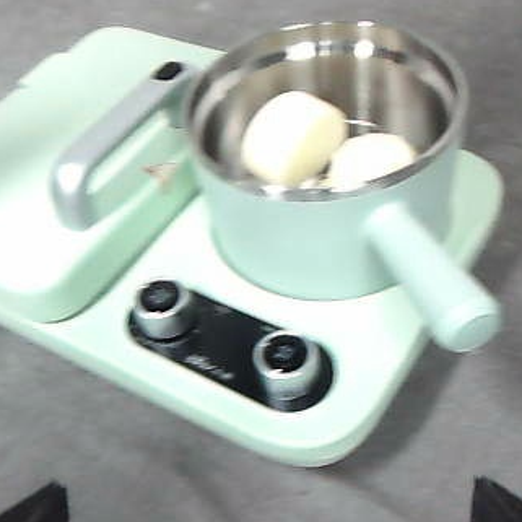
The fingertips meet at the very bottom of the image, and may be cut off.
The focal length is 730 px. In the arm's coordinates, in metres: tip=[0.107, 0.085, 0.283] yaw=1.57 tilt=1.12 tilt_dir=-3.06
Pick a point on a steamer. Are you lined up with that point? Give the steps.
Steamer: pixel (319, 169)
Where the gripper would land if it went straight down: below the image
Offset right in the image ≈ 0.006 m
Offset up in the image ≈ 0.304 m
Image right, in the arm's axes = (cos(yaw), sin(yaw)) = (cos(1.57), sin(1.57)) = (0.001, 1.000)
Image up, in the arm's axes = (-sin(yaw), cos(yaw)) = (-1.000, 0.001)
Move = offset right × image right + offset up × image up = 0.006 × (0.001, 1.000) + 0.304 × (-1.000, 0.001) = (-0.304, 0.006) m
New position = tip + move = (0.107, 0.085) + (-0.304, 0.006) = (-0.197, 0.091) m
Distance to move = √((-0.304)² + 0.006²) = 0.304 m
Lined up (within 0.02 m)? 0.304 ≥ 0.02, so no
